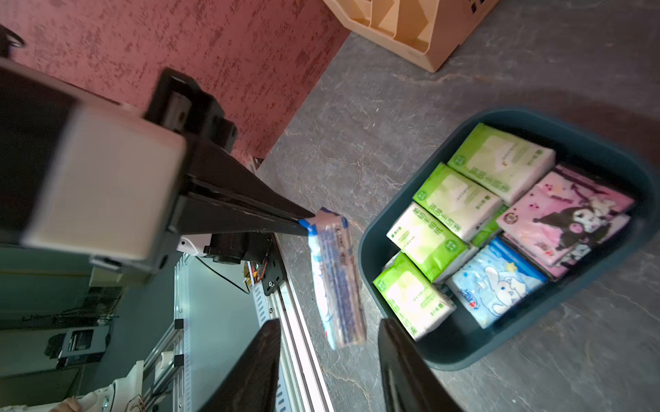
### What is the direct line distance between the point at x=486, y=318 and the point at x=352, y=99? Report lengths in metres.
Roughly 0.420 metres in a straight line.

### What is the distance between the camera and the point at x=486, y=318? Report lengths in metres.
0.232 metres from the camera.

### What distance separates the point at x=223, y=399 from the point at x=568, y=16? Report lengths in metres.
About 0.458 metres apart.

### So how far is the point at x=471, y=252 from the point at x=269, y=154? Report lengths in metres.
Estimated: 0.554 metres.

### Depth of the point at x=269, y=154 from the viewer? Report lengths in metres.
0.669 metres from the camera.

